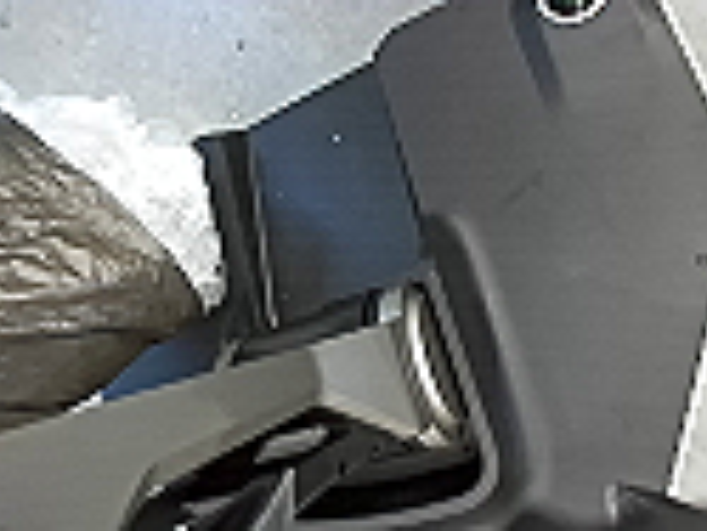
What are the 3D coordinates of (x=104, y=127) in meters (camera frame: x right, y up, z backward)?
(-0.197, 0.110, -0.418)

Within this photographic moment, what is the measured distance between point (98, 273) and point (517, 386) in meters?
0.315

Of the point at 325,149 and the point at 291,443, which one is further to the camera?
the point at 325,149

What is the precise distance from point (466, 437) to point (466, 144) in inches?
9.14

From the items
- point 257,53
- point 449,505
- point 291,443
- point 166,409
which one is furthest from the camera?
point 257,53

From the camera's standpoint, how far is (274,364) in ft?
0.775

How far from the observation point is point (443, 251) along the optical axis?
0.412m

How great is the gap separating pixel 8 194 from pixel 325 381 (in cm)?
27.2

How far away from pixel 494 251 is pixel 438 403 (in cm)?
13.0

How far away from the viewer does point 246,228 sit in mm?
528

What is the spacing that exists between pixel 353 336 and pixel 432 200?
16.8 centimetres

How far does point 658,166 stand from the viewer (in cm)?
35.7

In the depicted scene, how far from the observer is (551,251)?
38.2 cm

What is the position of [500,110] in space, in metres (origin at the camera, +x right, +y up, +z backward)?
(0.120, 0.127, -0.410)

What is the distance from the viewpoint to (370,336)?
1.035 feet

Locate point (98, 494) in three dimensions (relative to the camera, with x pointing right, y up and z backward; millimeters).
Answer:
(-75, -68, -156)

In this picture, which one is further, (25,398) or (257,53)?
(257,53)

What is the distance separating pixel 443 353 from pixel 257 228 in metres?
0.263

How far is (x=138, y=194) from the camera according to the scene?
0.412 metres

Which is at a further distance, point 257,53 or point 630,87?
point 257,53

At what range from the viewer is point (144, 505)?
7.23 inches

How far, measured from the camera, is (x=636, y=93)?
1.203 feet

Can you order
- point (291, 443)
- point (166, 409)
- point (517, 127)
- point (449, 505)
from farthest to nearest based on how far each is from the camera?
point (517, 127) > point (449, 505) > point (291, 443) > point (166, 409)
